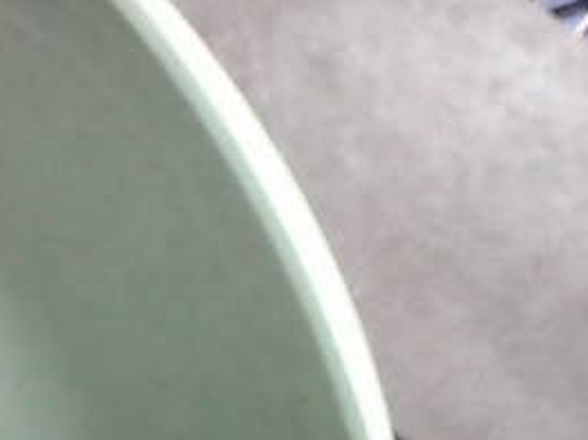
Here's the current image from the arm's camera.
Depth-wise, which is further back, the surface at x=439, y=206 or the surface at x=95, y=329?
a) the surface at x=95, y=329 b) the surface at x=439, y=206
b) the surface at x=439, y=206
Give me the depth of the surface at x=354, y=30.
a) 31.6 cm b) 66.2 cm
b) 66.2 cm
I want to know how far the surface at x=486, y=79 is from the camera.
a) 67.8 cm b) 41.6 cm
a) 67.8 cm
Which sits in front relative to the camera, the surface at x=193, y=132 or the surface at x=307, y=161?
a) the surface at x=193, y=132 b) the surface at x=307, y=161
a) the surface at x=193, y=132
